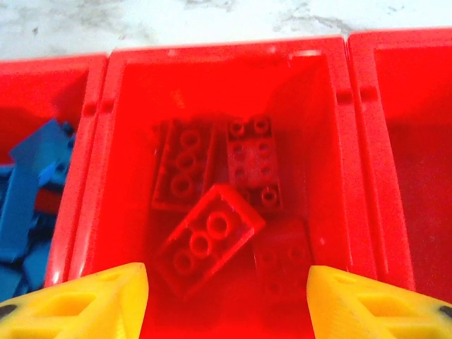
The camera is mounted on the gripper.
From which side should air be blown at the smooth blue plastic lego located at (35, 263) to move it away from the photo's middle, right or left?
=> right
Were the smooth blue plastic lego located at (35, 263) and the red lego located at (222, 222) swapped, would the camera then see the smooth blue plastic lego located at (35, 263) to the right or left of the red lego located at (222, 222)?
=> right
